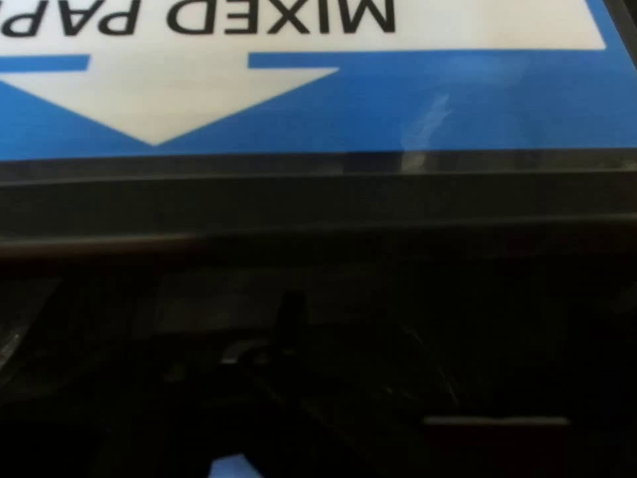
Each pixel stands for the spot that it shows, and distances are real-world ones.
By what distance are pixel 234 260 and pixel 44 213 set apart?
5.0 centimetres

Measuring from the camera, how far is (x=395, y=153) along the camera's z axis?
13.7cm

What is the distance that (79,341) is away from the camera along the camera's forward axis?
36.2 cm

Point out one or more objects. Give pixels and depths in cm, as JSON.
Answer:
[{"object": "label", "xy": [378, 99], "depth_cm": 14.5}]

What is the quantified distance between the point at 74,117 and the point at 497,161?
0.398ft

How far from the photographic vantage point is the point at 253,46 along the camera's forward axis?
15.5 centimetres

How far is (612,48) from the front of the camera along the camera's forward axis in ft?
0.51

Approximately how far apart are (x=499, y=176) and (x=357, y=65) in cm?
5.5

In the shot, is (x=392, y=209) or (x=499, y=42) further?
(x=499, y=42)

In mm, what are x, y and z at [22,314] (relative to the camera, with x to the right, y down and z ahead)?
(-176, 45, 301)

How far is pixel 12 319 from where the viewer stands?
295 mm

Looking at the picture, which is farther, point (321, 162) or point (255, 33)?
point (255, 33)

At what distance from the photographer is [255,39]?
0.16 metres

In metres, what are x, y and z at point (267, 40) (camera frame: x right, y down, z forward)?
(-0.016, -0.063, 0.155)

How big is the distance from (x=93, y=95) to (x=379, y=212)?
9.1 centimetres

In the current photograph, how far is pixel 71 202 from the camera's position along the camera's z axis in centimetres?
13.1

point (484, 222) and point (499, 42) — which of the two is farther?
point (499, 42)

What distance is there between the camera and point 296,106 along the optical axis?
0.473 ft
